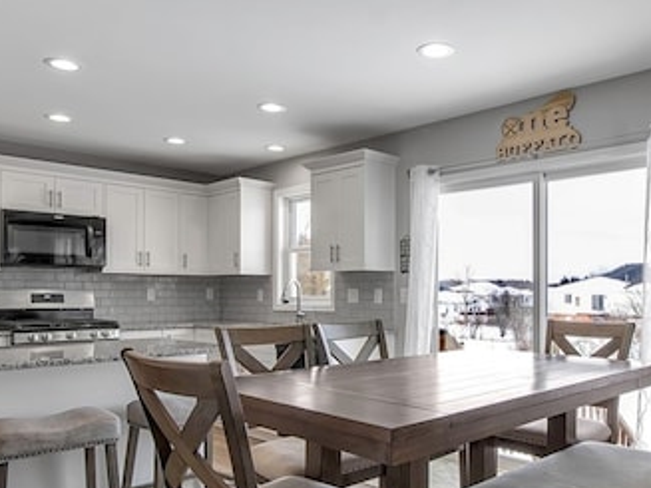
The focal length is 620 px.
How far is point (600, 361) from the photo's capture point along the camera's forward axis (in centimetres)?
243

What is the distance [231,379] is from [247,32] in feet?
7.03

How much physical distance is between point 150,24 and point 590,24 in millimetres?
1992

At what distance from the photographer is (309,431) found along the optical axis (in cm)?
153

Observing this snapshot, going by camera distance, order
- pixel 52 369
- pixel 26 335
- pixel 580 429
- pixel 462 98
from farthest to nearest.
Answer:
pixel 26 335
pixel 462 98
pixel 52 369
pixel 580 429

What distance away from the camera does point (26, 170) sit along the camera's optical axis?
518 cm

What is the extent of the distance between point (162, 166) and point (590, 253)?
13.9ft

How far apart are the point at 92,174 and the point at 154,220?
639 mm

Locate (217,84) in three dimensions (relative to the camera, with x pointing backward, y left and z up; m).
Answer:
(-3.82, 0.60, 0.91)

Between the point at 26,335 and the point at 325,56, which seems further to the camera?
the point at 26,335

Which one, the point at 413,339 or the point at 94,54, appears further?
the point at 413,339

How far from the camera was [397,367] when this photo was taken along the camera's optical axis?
94.2 inches

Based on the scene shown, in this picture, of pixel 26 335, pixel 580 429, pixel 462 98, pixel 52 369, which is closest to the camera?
pixel 580 429

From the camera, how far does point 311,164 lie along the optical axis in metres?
4.96

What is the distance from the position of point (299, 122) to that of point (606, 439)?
118 inches

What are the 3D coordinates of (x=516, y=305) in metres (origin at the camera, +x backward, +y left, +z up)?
(-3.99, -1.28, -0.41)

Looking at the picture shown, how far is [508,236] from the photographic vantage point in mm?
4075

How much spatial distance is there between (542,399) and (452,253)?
2736mm

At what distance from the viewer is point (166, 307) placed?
6226 millimetres

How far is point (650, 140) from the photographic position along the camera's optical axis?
316 cm

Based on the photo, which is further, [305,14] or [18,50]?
[18,50]

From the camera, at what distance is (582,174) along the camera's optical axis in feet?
12.1

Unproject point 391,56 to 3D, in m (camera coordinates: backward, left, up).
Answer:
(-3.26, -0.35, 0.95)
